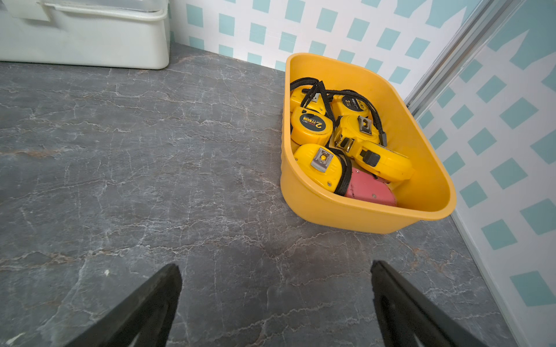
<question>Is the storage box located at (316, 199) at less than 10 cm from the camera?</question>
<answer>No.</answer>
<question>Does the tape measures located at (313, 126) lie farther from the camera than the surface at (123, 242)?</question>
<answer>Yes.</answer>
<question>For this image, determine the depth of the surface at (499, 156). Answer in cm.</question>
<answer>Around 27.9 cm.</answer>
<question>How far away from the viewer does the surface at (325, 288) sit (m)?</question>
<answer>Around 0.168 m.</answer>
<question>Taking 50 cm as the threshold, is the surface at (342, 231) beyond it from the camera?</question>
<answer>No.</answer>
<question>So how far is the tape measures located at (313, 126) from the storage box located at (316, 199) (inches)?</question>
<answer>Around 4.8 in.</answer>
